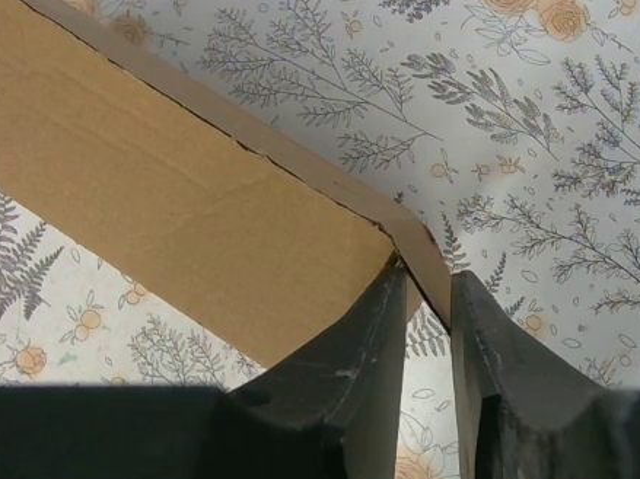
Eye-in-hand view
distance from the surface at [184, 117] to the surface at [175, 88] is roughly 2 cm
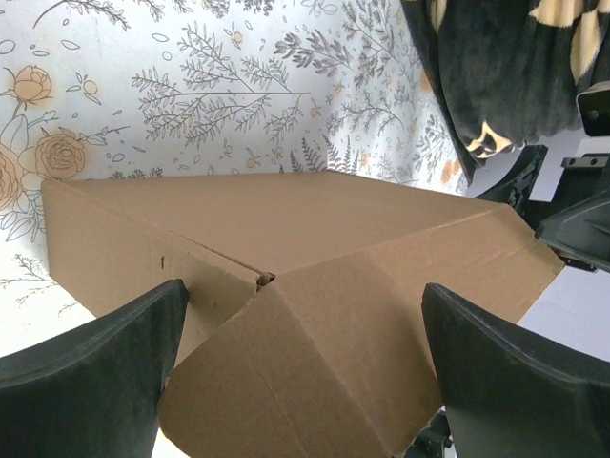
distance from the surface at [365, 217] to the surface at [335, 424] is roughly 13 cm
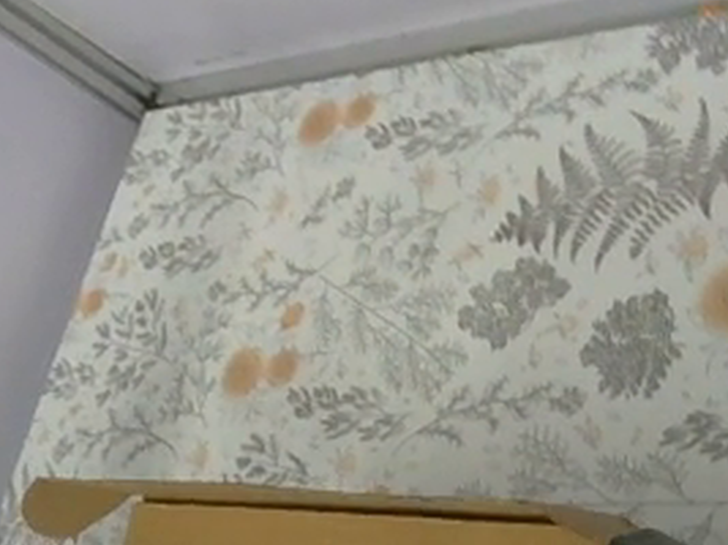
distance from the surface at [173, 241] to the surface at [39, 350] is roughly 18 cm
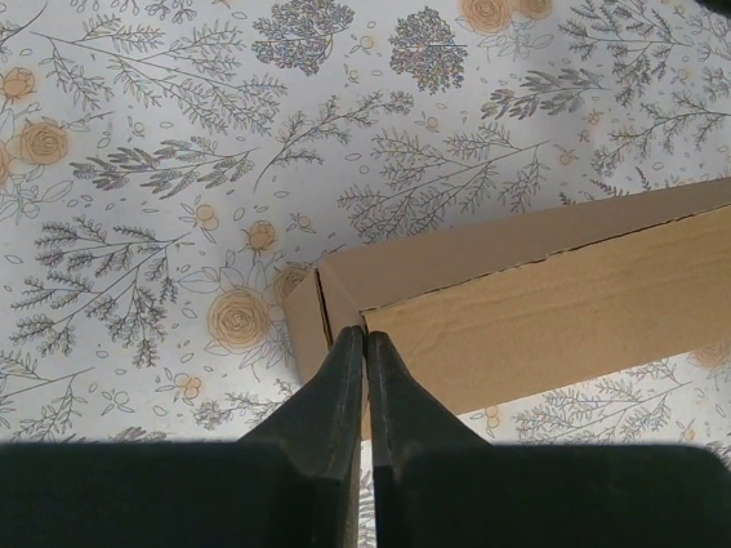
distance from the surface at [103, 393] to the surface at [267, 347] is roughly 10 cm
